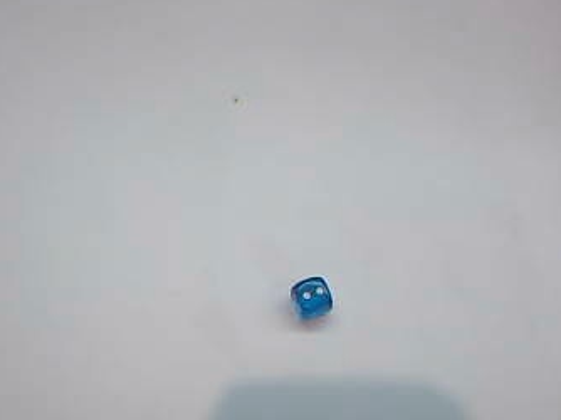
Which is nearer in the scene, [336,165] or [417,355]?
[417,355]

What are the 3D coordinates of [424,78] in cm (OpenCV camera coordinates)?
(5.7, -5.2, 31.3)

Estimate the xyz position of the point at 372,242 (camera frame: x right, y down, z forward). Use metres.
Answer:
(0.034, 0.012, 0.280)

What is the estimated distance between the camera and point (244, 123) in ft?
0.982

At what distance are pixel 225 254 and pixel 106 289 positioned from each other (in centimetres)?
4.4

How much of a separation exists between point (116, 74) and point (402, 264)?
13.3cm

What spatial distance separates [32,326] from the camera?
25.9 centimetres

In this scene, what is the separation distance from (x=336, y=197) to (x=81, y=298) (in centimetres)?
10.0

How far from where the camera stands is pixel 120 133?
0.964ft

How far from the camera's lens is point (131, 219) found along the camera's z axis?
10.96 inches

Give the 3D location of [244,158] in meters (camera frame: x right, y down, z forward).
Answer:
(-0.014, -0.019, 0.292)

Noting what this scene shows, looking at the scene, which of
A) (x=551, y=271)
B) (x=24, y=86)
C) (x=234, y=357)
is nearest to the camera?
(x=234, y=357)

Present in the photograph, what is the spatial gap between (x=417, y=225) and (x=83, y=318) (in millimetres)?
125

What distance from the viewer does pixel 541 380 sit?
0.261 m

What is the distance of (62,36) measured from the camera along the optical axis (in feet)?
1.022

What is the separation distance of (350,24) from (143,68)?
0.282 feet

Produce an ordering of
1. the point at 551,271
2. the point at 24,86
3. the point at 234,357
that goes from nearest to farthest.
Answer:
the point at 234,357, the point at 551,271, the point at 24,86

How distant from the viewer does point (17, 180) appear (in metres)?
0.283

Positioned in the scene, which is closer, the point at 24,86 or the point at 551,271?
the point at 551,271

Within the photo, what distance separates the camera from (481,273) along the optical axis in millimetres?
278

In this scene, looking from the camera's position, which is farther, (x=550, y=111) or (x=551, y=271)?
(x=550, y=111)

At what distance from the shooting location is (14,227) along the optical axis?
274 millimetres

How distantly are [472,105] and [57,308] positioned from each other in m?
0.177
